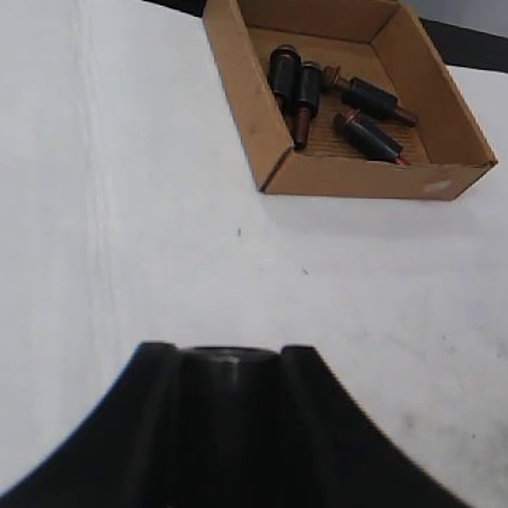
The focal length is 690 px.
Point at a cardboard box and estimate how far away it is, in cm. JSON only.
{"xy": [358, 177], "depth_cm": 40.2}
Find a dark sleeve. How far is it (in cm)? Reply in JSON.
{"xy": [221, 493], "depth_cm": 10.7}
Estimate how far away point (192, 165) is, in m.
0.389
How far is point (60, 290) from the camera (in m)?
0.312
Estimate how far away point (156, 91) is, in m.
0.414
